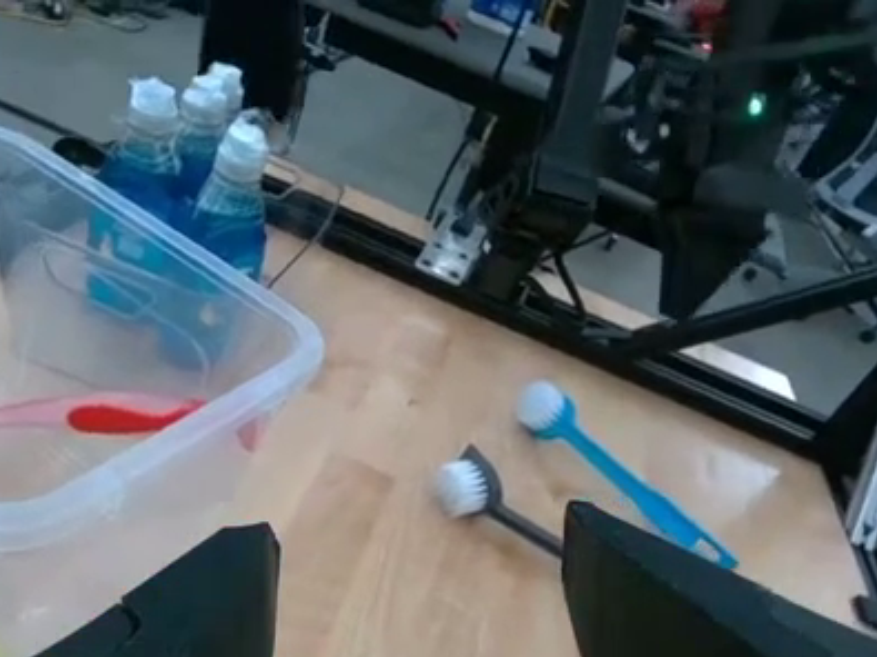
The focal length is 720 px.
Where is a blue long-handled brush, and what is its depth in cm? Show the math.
Location: (545, 407)
Edges: (523, 393), (736, 564)
Size in pixels = sqrt((736 - 523)**2 + (564 - 393)**2) = 273 px
Real size ~ 19.6 cm
Depth = focal length * real size / size in pixels = 720 * 19.6 / 273 = 51.7 cm
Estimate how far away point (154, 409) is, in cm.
34.7
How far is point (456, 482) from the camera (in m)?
0.470
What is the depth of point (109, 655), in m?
0.064
